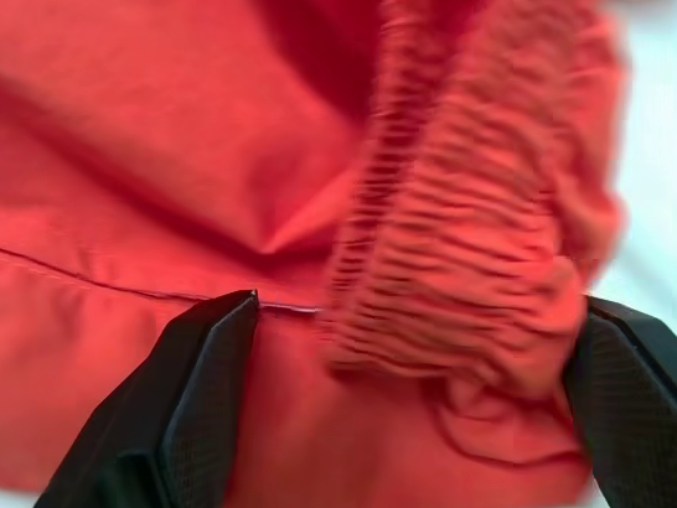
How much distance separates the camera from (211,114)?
0.094 meters

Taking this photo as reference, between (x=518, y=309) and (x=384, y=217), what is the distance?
2.5 centimetres

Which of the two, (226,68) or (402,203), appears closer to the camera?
(402,203)

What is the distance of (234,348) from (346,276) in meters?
0.022

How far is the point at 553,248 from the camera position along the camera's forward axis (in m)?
0.077

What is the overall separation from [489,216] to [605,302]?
29 millimetres

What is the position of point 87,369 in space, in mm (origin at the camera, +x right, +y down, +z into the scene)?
(-46, 21, 89)

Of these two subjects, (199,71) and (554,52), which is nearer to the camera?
(554,52)

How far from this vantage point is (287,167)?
9.8 cm

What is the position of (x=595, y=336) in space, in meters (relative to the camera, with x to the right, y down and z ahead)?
(0.042, 0.014, 0.078)

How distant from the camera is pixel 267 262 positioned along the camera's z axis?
10.0 centimetres

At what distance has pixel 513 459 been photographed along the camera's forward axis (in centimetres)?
8.8

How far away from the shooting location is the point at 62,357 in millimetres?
90

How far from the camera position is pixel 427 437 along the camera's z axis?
0.297 ft

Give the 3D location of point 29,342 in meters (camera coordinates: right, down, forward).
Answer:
(-0.057, 0.016, 0.089)

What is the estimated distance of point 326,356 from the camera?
0.084 m

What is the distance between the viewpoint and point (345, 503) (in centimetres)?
8.9

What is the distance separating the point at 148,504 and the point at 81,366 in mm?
39

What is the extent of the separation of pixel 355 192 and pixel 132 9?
0.192 ft

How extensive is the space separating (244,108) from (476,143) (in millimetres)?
48
